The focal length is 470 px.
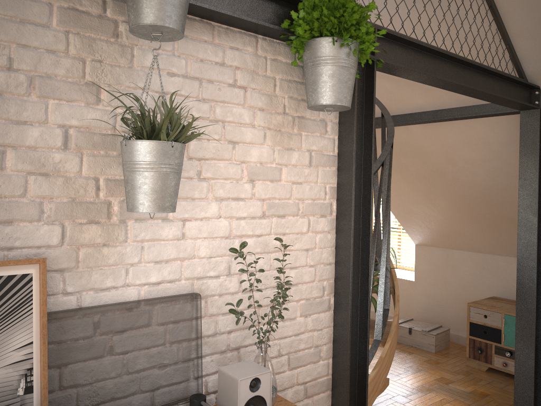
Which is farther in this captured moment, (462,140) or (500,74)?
(462,140)

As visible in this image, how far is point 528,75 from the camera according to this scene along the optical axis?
3216 millimetres

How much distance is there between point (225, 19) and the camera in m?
1.68

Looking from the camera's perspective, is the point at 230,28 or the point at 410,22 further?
the point at 410,22

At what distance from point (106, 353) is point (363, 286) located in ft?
3.81

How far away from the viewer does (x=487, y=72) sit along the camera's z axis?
112 inches

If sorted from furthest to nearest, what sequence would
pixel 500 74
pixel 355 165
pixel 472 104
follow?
pixel 472 104 → pixel 500 74 → pixel 355 165

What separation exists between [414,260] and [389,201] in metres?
4.11

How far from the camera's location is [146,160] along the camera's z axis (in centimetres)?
129

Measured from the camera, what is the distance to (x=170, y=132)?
1.32 m

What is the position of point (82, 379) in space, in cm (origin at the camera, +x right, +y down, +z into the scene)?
(-56, 59, 140)

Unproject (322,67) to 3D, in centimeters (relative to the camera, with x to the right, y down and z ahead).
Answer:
(19, -43, 175)

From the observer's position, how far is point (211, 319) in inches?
67.4

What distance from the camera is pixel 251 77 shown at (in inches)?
71.4

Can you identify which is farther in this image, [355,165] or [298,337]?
[355,165]

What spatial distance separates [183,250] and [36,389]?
59 cm

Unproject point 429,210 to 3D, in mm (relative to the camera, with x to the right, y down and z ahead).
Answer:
(1759, 304, 5169)

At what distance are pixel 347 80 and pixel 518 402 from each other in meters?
2.86

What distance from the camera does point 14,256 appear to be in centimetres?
131

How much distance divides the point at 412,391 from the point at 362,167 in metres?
2.84

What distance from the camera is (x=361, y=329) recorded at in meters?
2.14

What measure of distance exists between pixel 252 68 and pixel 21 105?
834 mm

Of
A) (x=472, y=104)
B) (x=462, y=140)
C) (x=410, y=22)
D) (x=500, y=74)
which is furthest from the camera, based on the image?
(x=462, y=140)
